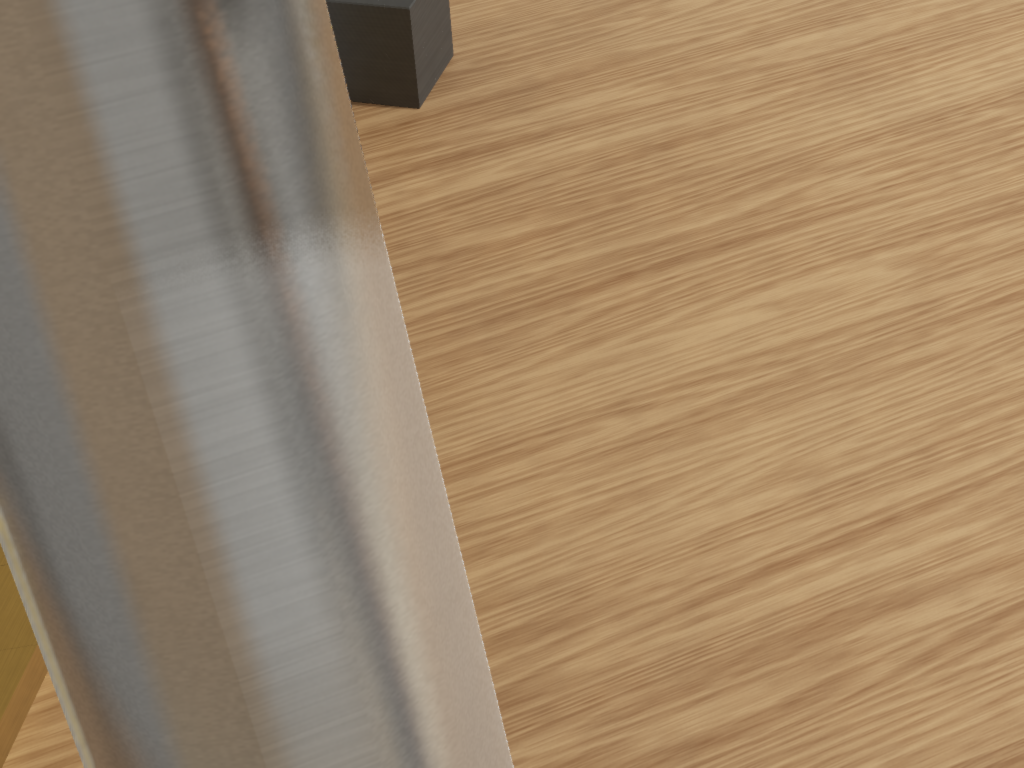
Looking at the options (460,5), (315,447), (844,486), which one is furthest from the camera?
(460,5)

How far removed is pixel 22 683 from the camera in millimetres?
501

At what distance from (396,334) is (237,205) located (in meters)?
0.036

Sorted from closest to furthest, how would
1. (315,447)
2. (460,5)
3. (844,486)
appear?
(315,447) < (844,486) < (460,5)

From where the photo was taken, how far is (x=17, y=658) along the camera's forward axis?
506mm

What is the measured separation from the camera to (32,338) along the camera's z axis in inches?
7.25

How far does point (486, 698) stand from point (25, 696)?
319 mm

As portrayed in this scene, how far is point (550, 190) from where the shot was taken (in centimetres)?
72.9

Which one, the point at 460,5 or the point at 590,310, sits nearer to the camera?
the point at 590,310

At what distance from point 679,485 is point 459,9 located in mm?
409

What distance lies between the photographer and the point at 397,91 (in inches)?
31.07

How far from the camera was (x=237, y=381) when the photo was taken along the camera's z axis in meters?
0.189

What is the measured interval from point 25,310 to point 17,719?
354mm

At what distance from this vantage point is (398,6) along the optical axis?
0.756m

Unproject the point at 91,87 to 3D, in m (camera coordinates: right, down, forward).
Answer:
(-0.048, -0.034, 0.173)

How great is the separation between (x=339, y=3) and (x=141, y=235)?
2.008 ft

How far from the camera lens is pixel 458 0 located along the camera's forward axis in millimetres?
885

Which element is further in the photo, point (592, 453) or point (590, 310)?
point (590, 310)

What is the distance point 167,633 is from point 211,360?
3.9 centimetres

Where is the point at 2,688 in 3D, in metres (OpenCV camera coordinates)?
(-0.169, 0.101, 0.497)

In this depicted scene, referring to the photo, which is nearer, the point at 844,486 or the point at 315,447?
the point at 315,447

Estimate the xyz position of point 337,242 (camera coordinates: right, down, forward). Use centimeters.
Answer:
(-2.3, -1.8, 19.6)

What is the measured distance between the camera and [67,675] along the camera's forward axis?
0.692 feet
